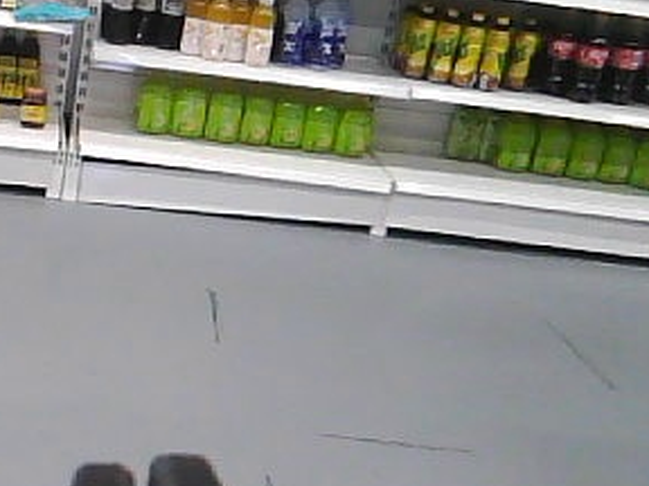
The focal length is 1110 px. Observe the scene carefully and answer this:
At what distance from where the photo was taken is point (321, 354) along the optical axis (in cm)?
239.0

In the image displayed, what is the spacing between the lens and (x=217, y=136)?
10.532 feet

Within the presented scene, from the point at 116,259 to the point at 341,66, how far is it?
963 mm

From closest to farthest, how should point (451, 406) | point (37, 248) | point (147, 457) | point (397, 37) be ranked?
point (147, 457) → point (451, 406) → point (37, 248) → point (397, 37)

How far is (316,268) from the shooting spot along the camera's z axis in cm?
285.7

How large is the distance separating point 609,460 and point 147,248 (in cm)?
117.2

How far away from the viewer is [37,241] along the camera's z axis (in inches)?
104.72

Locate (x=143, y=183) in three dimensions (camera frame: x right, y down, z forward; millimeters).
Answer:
(-491, -164, 3014)

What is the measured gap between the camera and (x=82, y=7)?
2957mm

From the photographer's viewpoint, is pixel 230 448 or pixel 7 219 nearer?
pixel 230 448

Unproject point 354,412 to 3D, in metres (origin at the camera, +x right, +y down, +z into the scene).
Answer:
(0.057, 0.327, 2.176)

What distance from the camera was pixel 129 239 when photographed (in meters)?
2.80

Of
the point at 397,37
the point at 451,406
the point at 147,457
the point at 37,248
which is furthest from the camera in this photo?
the point at 397,37

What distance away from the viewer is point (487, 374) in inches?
97.62

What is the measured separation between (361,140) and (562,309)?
0.77 m

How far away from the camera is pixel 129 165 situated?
117.60 inches

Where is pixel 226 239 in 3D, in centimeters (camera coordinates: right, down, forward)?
(-25.6, -0.9, 294.2)

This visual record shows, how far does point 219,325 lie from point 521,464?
68.7 cm

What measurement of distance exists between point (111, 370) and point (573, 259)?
5.417 feet

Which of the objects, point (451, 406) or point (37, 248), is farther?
point (37, 248)

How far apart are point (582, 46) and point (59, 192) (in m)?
1.50

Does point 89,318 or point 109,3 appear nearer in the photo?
point 89,318

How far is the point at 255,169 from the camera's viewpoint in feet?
10.11
